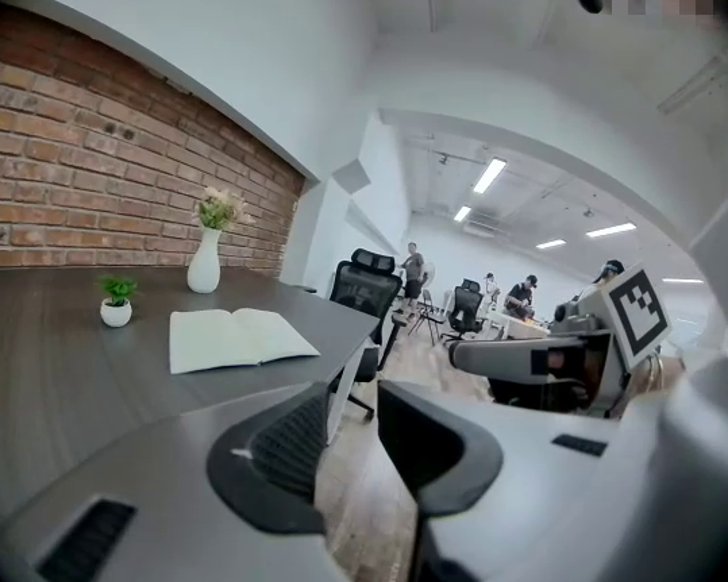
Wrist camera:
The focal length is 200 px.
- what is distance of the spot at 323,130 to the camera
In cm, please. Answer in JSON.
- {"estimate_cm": 103.9}
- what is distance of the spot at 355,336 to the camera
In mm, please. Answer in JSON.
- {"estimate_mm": 607}
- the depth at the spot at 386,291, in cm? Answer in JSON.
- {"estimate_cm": 146.4}
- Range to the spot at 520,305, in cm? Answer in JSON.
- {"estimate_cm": 296.9}
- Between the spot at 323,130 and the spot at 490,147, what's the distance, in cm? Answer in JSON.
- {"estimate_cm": 261.7}
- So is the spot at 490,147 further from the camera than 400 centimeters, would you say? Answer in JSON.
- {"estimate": false}
